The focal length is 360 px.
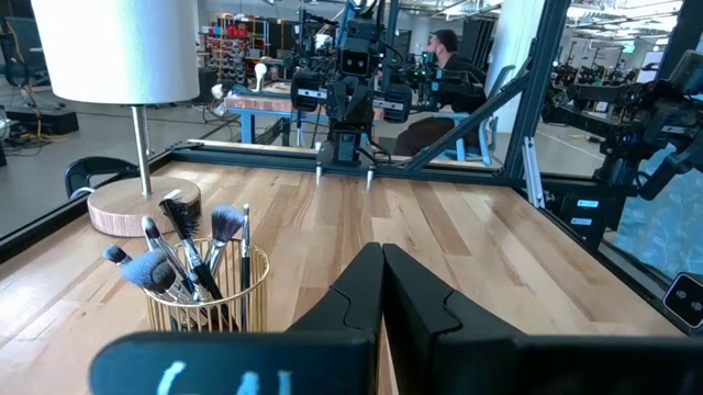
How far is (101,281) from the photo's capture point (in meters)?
0.361

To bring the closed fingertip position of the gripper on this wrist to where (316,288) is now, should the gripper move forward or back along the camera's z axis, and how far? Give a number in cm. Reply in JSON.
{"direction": "forward", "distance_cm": 27.3}

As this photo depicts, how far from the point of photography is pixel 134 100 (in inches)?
15.44

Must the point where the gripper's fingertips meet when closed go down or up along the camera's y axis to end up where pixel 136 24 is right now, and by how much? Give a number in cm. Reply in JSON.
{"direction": "up", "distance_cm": 20.6}

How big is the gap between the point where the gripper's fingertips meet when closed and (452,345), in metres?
0.055

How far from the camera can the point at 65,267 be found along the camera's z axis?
0.379 m

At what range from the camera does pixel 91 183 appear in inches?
23.44

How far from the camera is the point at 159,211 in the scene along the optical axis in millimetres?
454

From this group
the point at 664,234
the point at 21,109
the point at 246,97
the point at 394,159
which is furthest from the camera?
the point at 21,109

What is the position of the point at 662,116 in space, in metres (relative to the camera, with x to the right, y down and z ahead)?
(0.555, -0.153, 0.632)

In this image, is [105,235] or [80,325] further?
[105,235]

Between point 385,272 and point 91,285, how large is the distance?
38.8cm

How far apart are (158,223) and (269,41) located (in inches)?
133.28

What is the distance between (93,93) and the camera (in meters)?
0.376

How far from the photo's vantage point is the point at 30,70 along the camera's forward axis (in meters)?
3.467

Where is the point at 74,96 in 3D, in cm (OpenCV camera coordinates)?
(-29.9, -11.3, 37.6)

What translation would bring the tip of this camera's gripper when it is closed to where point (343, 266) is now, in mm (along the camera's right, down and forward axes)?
(-23, 58, 317)

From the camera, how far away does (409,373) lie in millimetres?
75

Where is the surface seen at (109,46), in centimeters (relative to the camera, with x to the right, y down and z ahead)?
(-25.3, -16.1, 36.4)

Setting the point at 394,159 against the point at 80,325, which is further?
the point at 394,159

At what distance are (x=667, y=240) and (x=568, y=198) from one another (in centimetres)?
183.0

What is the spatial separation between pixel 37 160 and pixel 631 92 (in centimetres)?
394.0

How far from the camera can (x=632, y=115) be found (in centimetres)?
67.5

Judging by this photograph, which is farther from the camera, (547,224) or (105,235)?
(547,224)

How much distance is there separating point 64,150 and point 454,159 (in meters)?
3.761

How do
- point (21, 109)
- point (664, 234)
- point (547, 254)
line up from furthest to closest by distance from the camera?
point (21, 109) > point (664, 234) > point (547, 254)

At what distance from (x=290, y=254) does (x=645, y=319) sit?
1.314ft
